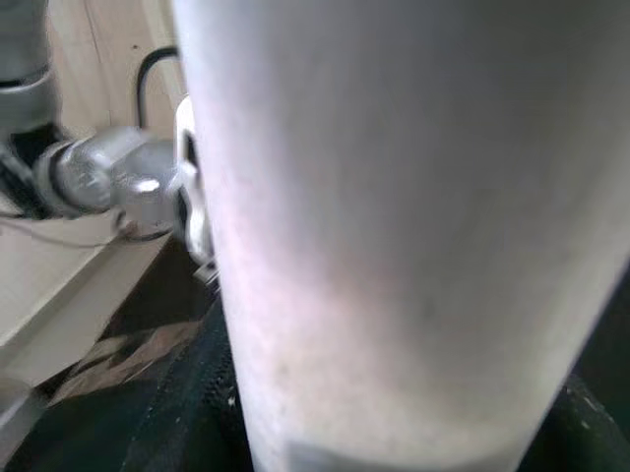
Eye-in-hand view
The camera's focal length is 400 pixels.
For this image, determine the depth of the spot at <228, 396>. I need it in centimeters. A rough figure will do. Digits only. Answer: 6
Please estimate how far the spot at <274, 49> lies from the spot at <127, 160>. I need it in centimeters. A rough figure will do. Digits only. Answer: 27
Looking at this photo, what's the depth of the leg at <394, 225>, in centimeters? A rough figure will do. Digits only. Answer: 4
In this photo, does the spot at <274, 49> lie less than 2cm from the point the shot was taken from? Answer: No
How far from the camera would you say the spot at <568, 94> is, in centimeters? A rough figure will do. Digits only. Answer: 4
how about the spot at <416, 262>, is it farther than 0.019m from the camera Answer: Yes
